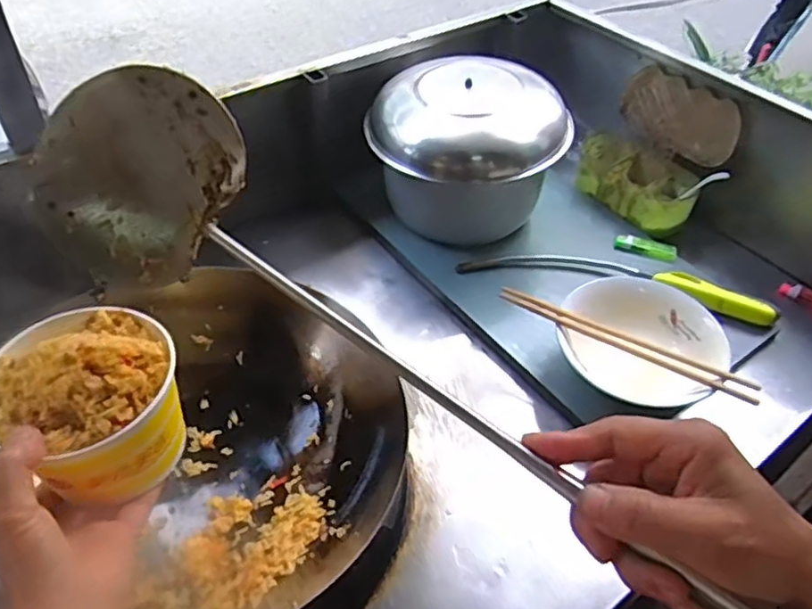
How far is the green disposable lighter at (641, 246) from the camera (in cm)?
85.3
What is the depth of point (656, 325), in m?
0.696
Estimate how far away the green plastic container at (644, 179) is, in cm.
90.8
